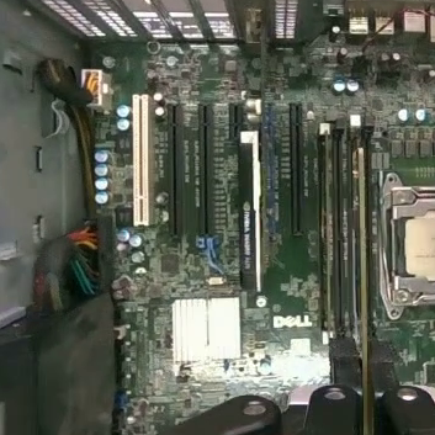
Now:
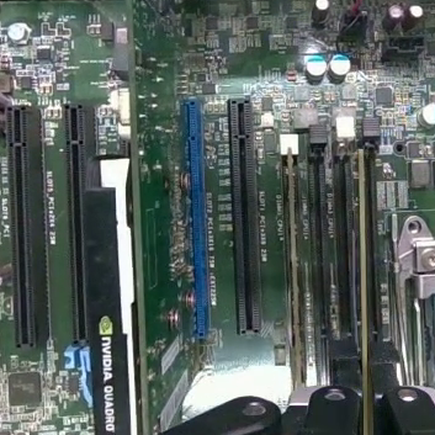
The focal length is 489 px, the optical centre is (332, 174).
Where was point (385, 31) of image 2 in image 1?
[378, 66]
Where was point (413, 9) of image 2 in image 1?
[394, 55]
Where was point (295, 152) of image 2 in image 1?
[328, 133]
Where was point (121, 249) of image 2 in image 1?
[254, 171]
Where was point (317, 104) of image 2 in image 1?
[338, 107]
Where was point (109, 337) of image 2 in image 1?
[248, 211]
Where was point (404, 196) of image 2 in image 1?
[387, 161]
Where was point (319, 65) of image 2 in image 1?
[340, 85]
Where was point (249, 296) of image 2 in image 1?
[299, 215]
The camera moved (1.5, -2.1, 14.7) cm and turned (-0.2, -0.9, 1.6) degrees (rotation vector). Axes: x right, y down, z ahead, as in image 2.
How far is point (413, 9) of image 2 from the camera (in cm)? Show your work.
Same point in image 1: (394, 55)
Lens distortion: small
With the camera's turn undone = (394, 55) rotated by (0.2, 0.9, -1.6) degrees = (398, 51)
Disparity in y = 51 − 9 = 42 px
Pixels from centre = 51 − 174 = -123 px
Depth = (focal length × move down − pixels from centre × move ahead) / disparity = (489 × (-2.1) − (-123) × 14.7) / 42 = (-1026.9 − (-1808.1)) / 42 = 781.2 / 42 = 18.6 cm
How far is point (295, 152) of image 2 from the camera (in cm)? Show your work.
Same point in image 1: (328, 133)
Lens distortion: small
With the camera's turn undone = (328, 133) rotated by (0.2, 0.9, -1.6) degrees = (335, 131)
Disparity in x = 335 − 295 = 40 px
Pixels from centre = 335 − 332 = 3 px
Depth = (focal length × move right − pixels from centre × move ahead) / disparity = (489 × 1.5 − 3 × 14.7) / 40 = (733.5 − 44.1) / 40 = 689.4 / 40 = 17.2 cm
